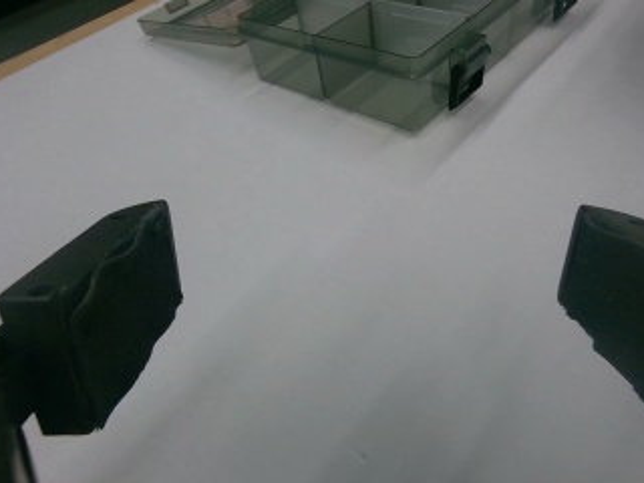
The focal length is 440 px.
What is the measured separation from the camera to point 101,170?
0.830 ft

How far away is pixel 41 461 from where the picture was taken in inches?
5.71

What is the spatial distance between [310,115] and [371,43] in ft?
0.185

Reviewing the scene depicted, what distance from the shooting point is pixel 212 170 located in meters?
0.236

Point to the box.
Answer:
(385, 51)

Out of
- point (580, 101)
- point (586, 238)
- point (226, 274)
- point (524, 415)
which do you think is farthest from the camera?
point (580, 101)

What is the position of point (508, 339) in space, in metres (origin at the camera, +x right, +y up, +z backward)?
(0.063, -0.033, -0.146)

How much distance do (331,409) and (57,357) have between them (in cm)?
9.4

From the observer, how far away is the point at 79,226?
223 millimetres

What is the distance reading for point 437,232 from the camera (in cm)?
18.2

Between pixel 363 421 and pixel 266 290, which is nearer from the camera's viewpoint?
pixel 363 421

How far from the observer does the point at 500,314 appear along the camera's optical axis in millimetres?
153

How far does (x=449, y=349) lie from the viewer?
0.147 m

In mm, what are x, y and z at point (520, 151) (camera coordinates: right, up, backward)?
(95, 43, -206)

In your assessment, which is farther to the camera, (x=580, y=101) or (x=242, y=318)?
(x=580, y=101)

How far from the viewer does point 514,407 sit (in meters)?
0.131

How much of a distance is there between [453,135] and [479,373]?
0.129 metres

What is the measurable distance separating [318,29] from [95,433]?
0.834 ft
